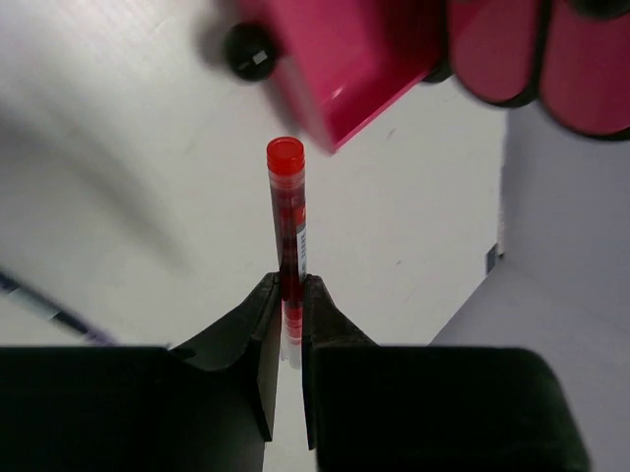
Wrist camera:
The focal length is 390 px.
Q: From the camera's point of view, is the red pen at x=285, y=197 more than 21 cm away? True or false?
A: False.
Q: how far apart the open pink drawer at x=340, y=64 and the red pen at x=285, y=197
Use cm.
A: Approximately 19.7 cm.
Q: Give me the range from the camera to pixel x=220, y=342. Use cm.
A: Approximately 8.1 cm.
Q: What's the range from the camera to the open pink drawer at x=340, y=64 in cm?
A: Approximately 26.8 cm.
Q: How far from the camera would you say pixel x=231, y=215 is in cm?
A: Approximately 28.7 cm.
Q: Pixel x=76, y=192 and pixel x=244, y=111: which is further from the camera?
A: Pixel x=244, y=111.
Q: How far off is pixel x=573, y=95 from pixel x=220, y=342 in cm?
A: Approximately 21.7 cm.
